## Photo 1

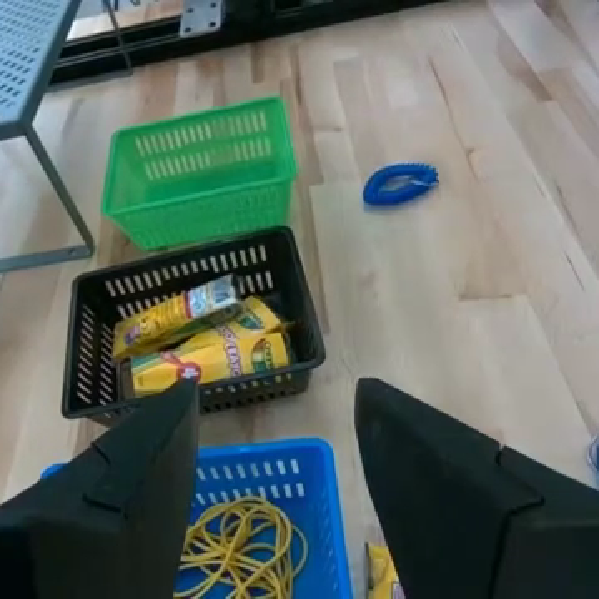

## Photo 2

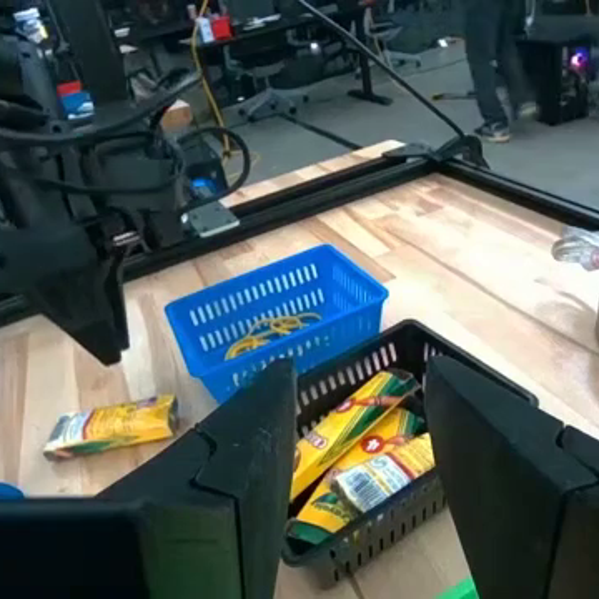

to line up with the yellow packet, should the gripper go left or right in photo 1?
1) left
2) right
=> 1)
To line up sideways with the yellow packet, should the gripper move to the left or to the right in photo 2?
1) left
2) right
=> 1)
